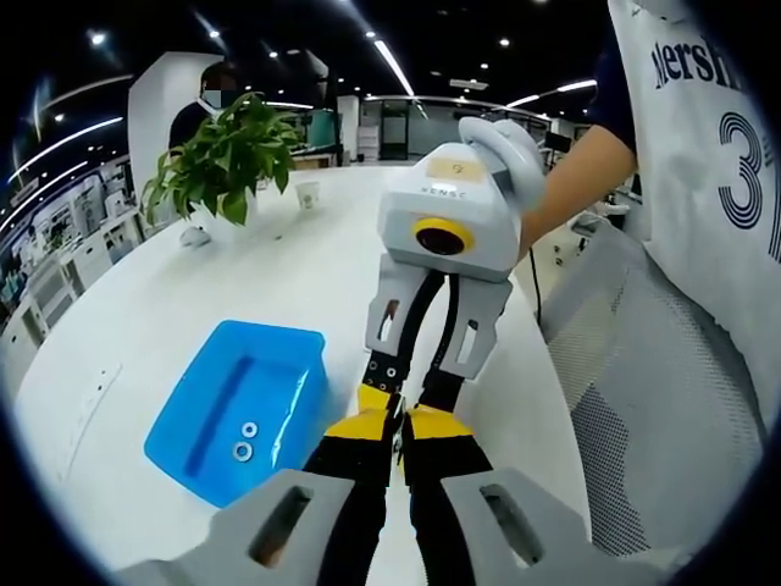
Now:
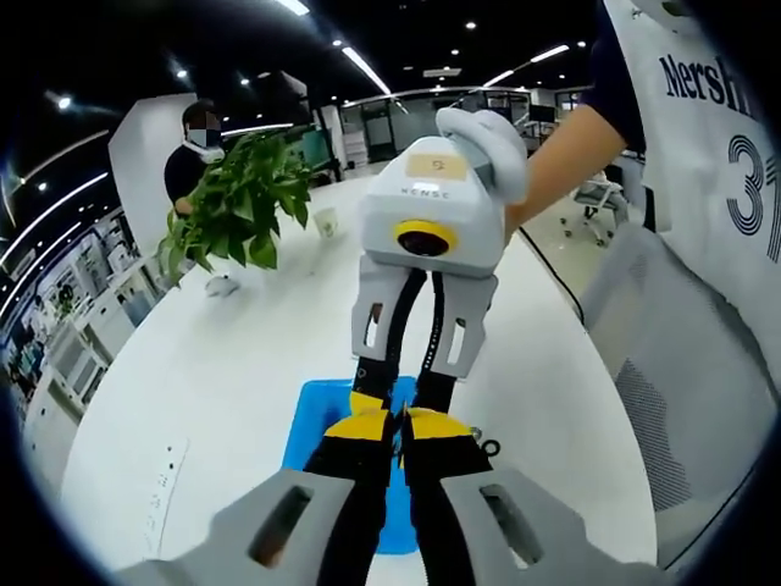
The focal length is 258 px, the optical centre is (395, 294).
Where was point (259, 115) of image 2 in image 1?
[280, 91]
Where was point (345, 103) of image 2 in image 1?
[368, 96]
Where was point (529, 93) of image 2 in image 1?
[550, 121]
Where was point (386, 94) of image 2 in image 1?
[409, 95]
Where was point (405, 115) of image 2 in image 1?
[424, 119]
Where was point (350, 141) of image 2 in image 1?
[364, 134]
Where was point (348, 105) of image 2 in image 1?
[370, 99]
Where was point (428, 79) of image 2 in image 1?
[453, 89]
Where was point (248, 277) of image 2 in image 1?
[220, 232]
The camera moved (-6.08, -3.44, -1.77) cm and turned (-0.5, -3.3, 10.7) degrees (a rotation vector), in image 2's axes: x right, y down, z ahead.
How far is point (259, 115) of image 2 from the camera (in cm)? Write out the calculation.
Same point in image 1: (280, 91)
Lens distortion: too large to triangulate
Depth ≈ 378.5 cm
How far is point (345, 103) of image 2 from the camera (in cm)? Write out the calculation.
Same point in image 1: (368, 96)
Lens distortion: too large to triangulate
Depth ≈ 487.1 cm
